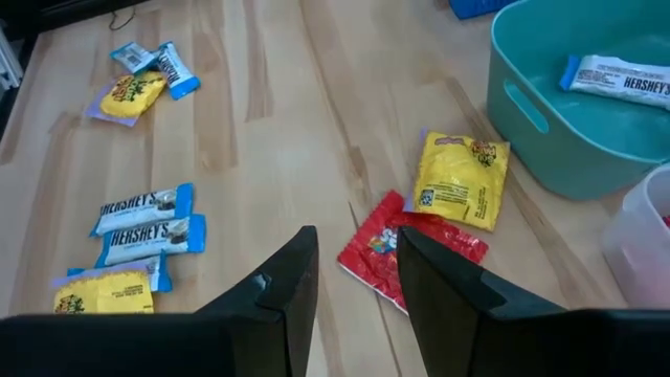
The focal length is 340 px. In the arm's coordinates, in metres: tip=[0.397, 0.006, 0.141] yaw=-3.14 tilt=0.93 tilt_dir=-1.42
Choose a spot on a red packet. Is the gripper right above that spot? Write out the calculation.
Red packet: at (375, 249)
Where the gripper would land: (390, 326)
Gap right in the picture ≈ -0.007 m
Gap up in the picture ≈ 0.052 m
Picture right, in the arm's axes = (cos(yaw), sin(yaw)) = (cos(-3.14), sin(-3.14)) = (-1.000, -0.002)
Picture up, in the arm's axes = (-sin(yaw), cos(yaw)) = (0.002, -1.000)
Move = gap right × picture right + gap up × picture up = -0.007 × (-1.000, -0.002) + 0.052 × (0.002, -1.000) = (0.007, -0.052) m
Goal = tip + move = (0.397, 0.006) + (0.007, -0.052) = (0.404, -0.046) m
Length of the move = √(0.007² + (-0.052)²) = 0.052 m
Lined up (within 0.02 m)? 0.052 ≥ 0.02, so no
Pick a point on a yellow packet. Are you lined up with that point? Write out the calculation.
Yellow packet: at (460, 179)
Where the gripper would land: (390, 326)
Gap right in the picture ≈ 0.060 m
Gap up in the picture ≈ 0.096 m
Picture right, in the arm's axes = (cos(yaw), sin(yaw)) = (cos(-3.14), sin(-3.14)) = (-1.000, -0.002)
Picture up, in the arm's axes = (-sin(yaw), cos(yaw)) = (0.002, -1.000)
Move = gap right × picture right + gap up × picture up = 0.060 × (-1.000, -0.002) + 0.096 × (0.002, -1.000) = (-0.060, -0.096) m
Goal = tip + move = (0.397, 0.006) + (-0.060, -0.096) = (0.337, -0.090) m
Length of the move = √((-0.060)² + (-0.096)²) = 0.113 m
Lined up (within 0.02 m)? 0.113 ≥ 0.02, so no
